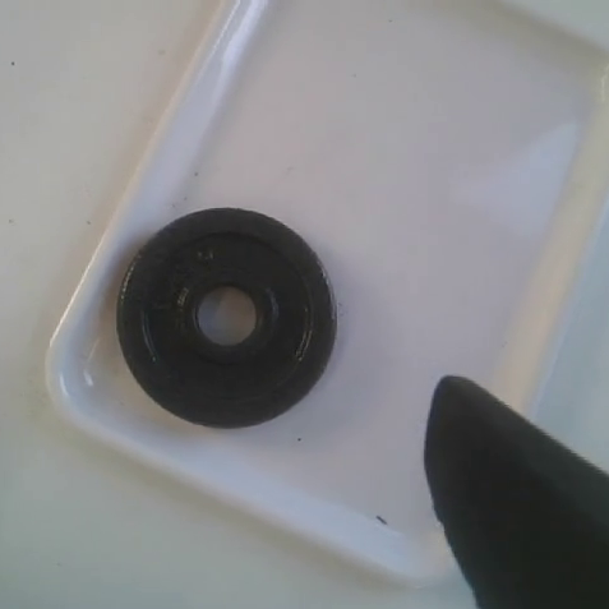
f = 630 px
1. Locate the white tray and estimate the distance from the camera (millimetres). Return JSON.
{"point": [428, 217], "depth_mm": 285}
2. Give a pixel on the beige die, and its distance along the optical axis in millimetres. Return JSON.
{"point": null, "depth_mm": null}
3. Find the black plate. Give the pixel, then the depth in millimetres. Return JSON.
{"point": [226, 318], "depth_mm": 270}
